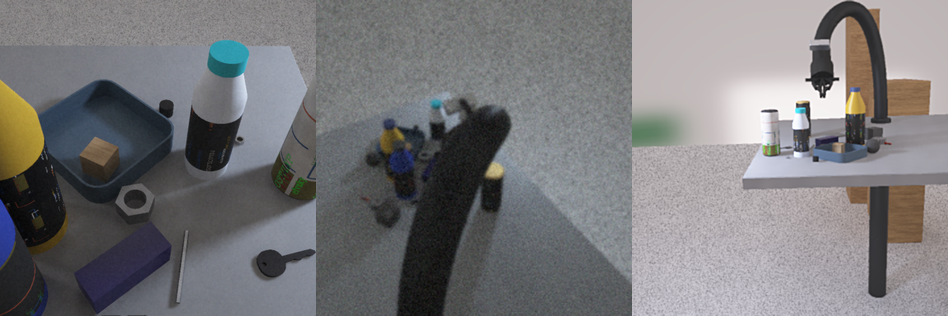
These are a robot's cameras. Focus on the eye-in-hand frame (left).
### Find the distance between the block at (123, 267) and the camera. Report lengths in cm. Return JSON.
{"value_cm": 29.3}

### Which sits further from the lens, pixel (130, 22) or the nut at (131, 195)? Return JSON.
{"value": "pixel (130, 22)"}

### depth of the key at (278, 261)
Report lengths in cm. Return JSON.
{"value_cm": 32.8}

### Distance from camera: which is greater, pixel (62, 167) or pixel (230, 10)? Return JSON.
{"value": "pixel (230, 10)"}

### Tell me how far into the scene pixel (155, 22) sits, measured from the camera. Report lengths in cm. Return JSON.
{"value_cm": 213.0}

